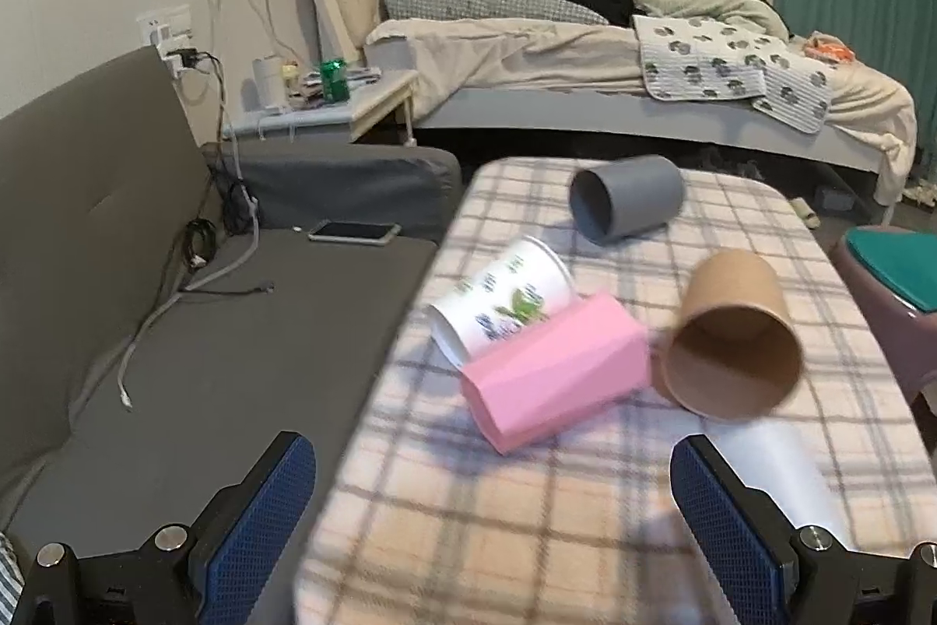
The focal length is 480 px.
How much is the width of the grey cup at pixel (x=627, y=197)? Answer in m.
Around 0.07 m, I'd say.
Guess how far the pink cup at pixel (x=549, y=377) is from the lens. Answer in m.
Close to 0.24 m.
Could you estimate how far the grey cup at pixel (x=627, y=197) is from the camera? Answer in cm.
I'd estimate 40 cm.
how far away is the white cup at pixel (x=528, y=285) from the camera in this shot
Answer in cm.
I'd estimate 29 cm.
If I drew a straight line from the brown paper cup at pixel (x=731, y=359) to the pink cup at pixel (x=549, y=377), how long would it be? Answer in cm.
About 15 cm apart.
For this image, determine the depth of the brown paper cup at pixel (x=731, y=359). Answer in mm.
I'd estimate 305 mm.
